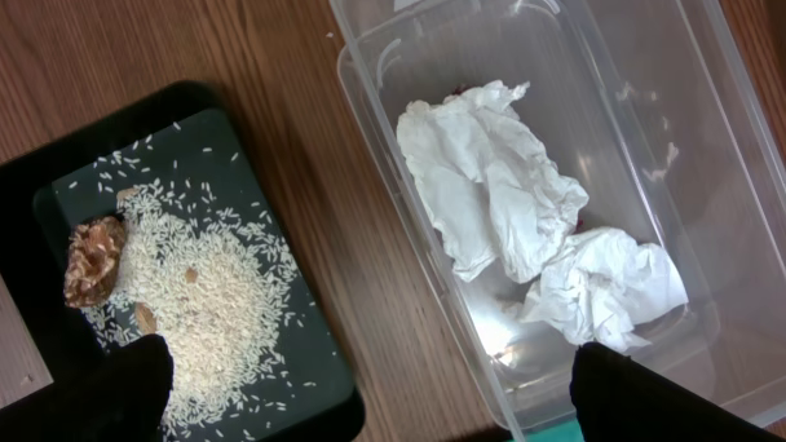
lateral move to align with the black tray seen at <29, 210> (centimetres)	left by 26.0
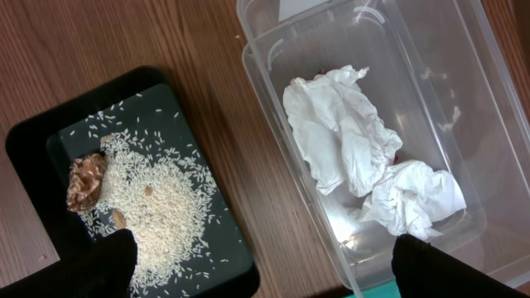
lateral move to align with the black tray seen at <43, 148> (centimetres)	left by 25.8
